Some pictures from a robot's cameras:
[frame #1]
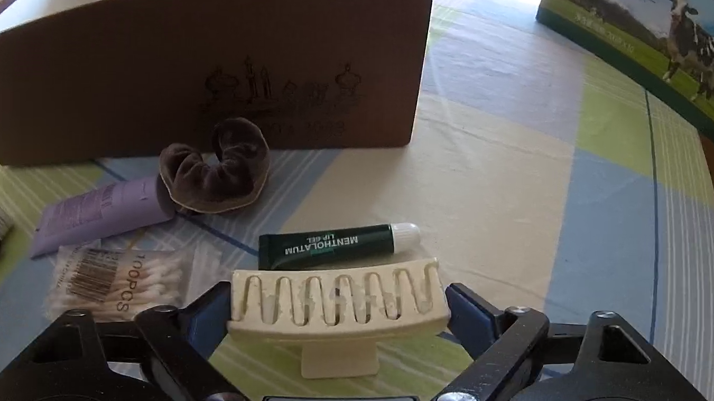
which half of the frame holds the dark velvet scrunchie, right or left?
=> left
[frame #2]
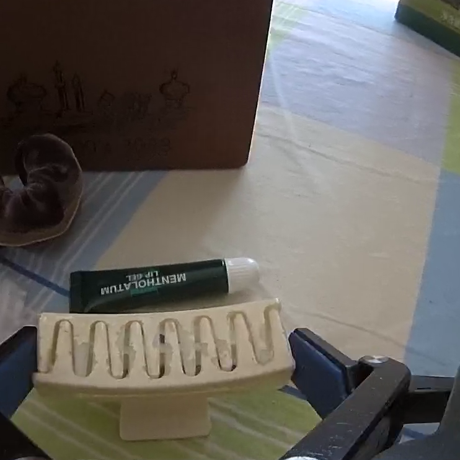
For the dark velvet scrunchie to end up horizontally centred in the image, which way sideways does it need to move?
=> right
